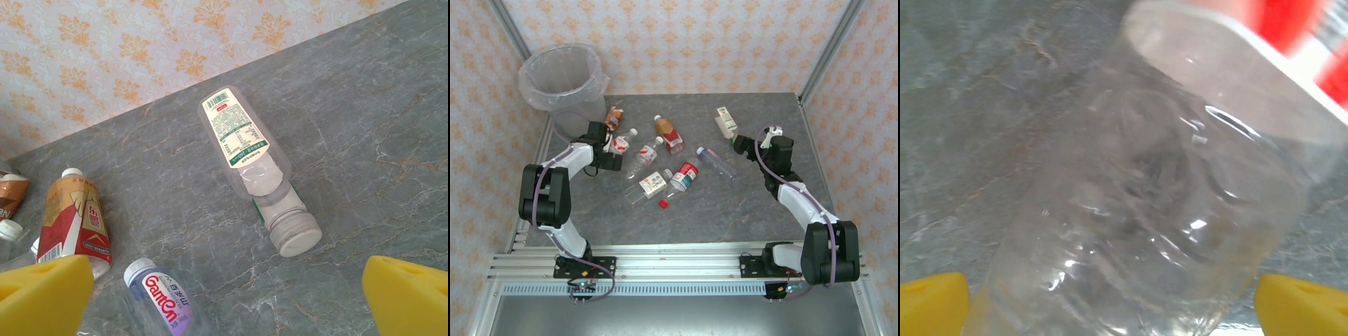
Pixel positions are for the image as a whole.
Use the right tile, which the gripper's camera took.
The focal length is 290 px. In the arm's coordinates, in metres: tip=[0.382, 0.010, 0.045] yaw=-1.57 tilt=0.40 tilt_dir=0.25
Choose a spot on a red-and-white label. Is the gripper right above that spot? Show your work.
Red-and-white label: pixel (1290, 24)
Going straight down, the gripper lands at: (1119, 254)
Gap right in the image: about 0.066 m
Gap up in the image: about 0.090 m
Image right, in the arm's axes = (cos(yaw), sin(yaw)) = (cos(-1.57), sin(-1.57)) = (0.001, -1.000)
Image up, in the arm's axes = (-sin(yaw), cos(yaw)) = (1.000, 0.001)
Move = gap right * image right + gap up * image up = 0.066 * (0.001, -1.000) + 0.090 * (1.000, 0.001) = (0.090, -0.066) m
New position = tip + move = (0.382, 0.010) + (0.090, -0.066) = (0.472, -0.056) m
Distance to move = sqrt(0.090^2 + (-0.066)^2) = 0.112 m
Lined up (within 0.02 m)? 0.112 >= 0.02, so no
